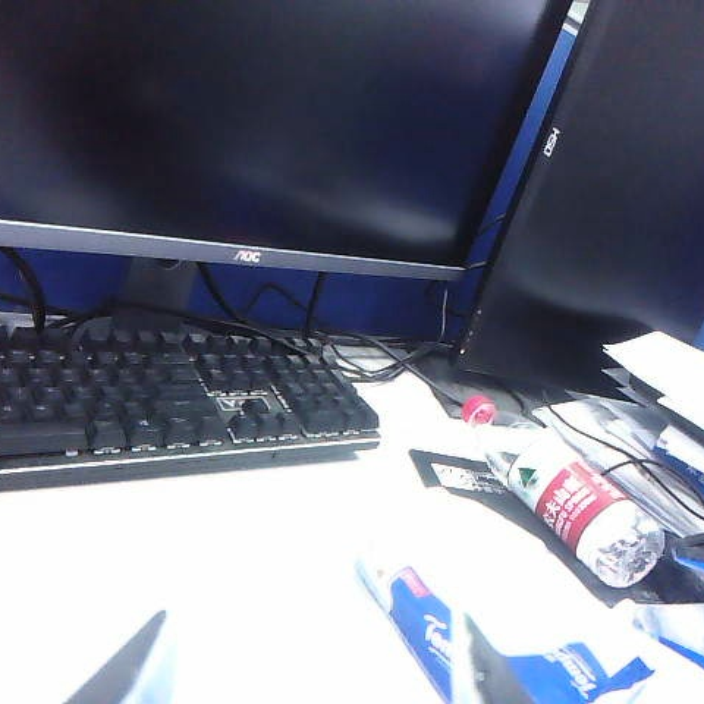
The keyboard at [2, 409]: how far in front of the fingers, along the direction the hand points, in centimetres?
27.7 cm.
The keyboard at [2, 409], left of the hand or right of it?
Left.
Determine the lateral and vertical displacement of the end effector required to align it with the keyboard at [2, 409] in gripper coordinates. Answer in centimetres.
Left 22.4 cm and down 15.0 cm.
